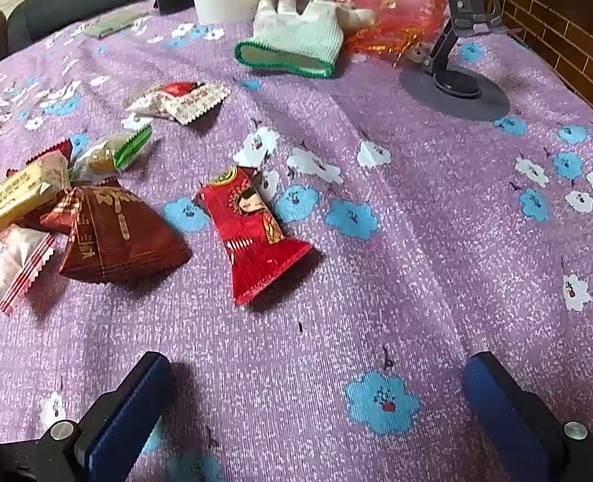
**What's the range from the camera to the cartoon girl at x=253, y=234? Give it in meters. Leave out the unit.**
0.127

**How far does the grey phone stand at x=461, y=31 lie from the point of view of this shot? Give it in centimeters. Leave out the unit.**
16.4

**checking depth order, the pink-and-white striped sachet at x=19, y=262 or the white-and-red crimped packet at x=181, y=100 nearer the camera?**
pink-and-white striped sachet

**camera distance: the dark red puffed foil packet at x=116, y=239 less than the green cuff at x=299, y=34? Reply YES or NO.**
YES

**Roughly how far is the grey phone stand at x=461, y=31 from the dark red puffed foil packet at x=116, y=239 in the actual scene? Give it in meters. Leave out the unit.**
0.212

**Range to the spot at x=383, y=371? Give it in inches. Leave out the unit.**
4.2

